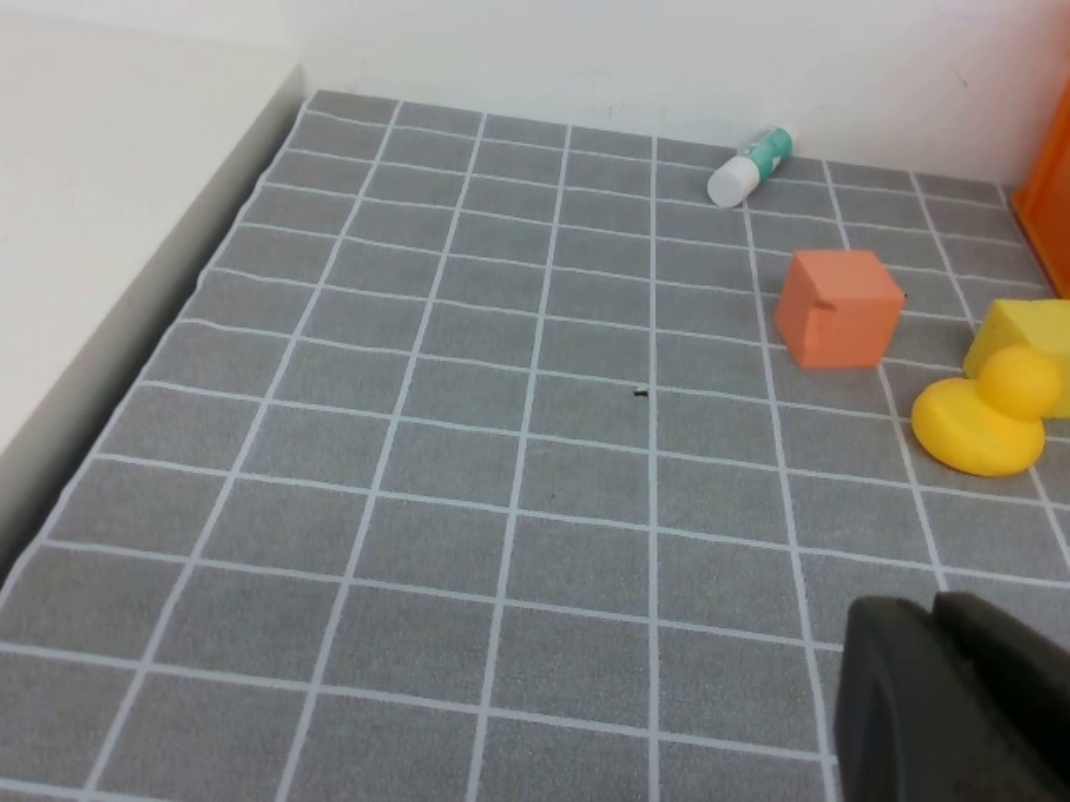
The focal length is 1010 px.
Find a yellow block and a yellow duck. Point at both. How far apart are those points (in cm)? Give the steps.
Yellow block: pixel (1039, 324), depth: about 39.8 cm
Yellow duck: pixel (978, 425), depth: about 37.2 cm
Difference in the image plane: about 5.2 cm
Depth difference = 39.8 - 37.2 = 2.6 cm
Distance = sqrt(difference in the image plane^2 + depth difference^2) = sqrt(5.2^2 + 2.6^2) = 5.8 cm
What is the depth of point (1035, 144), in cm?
56.1
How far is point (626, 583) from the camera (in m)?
0.327
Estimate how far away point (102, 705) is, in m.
0.277
